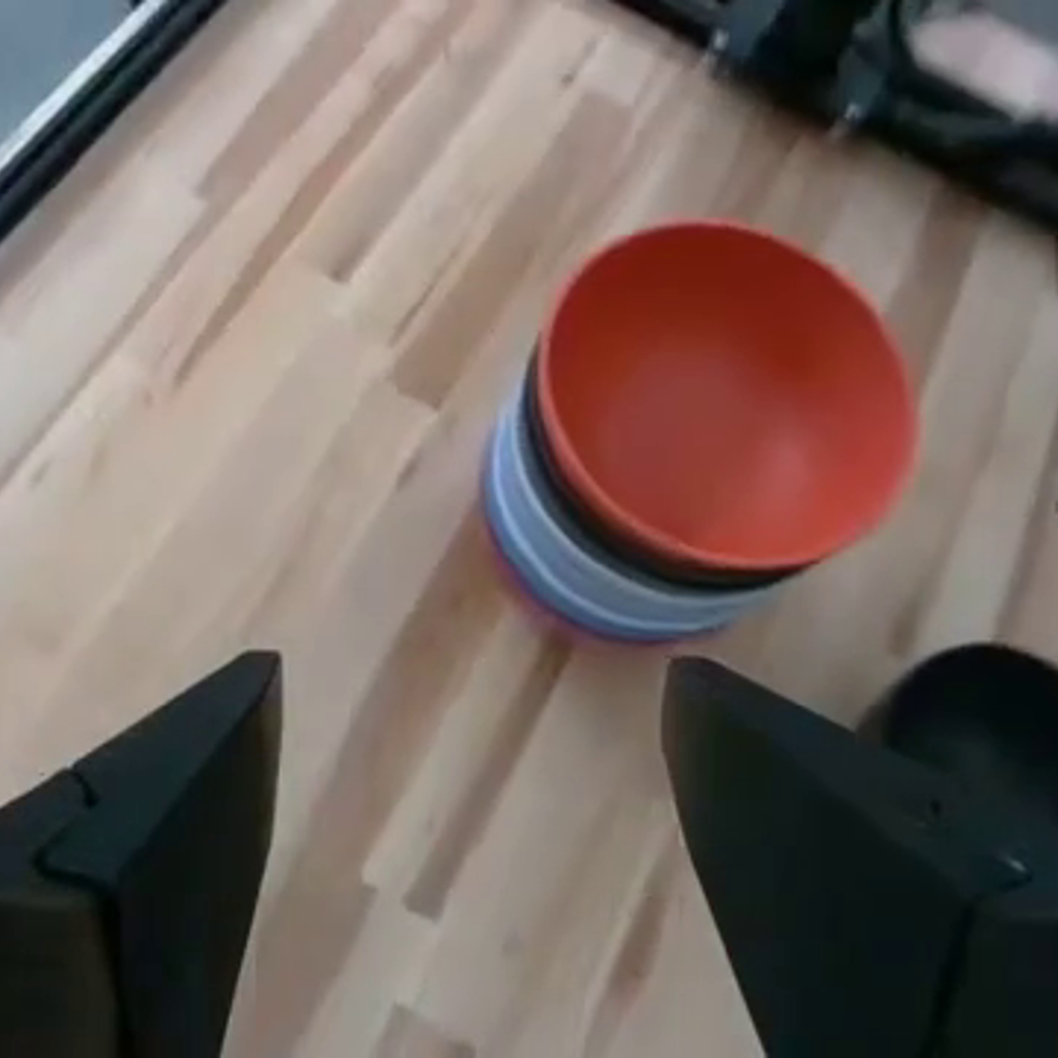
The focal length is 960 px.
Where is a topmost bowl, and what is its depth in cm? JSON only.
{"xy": [721, 371], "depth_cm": 42.5}
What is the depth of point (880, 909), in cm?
6.7
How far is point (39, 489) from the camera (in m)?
0.514
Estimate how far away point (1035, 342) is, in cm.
66.4
